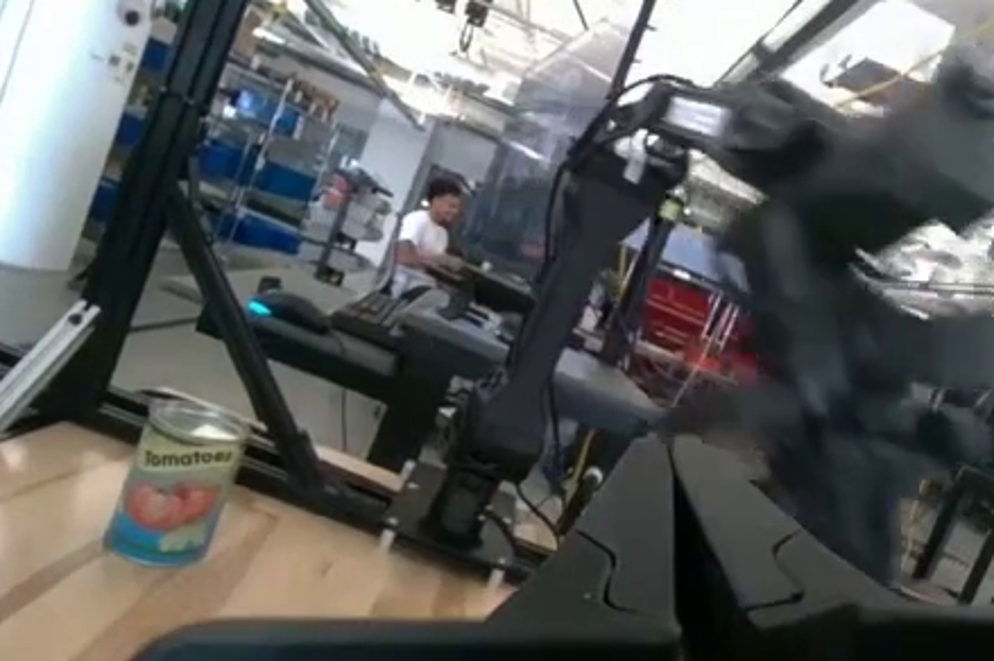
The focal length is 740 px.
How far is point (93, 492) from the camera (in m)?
0.56
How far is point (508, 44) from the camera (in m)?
4.85
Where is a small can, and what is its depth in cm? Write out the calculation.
Location: (195, 435)
Endpoints: (150, 563), (205, 405)
Size in the image = sqrt((205 - 150)^2 + (563 - 405)^2) = 167 px
Real size ≈ 11.3 cm
Distance = focal length * real size / size in the image = 740 * 11.3 / 167 = 50.1 cm
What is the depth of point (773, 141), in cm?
36.9
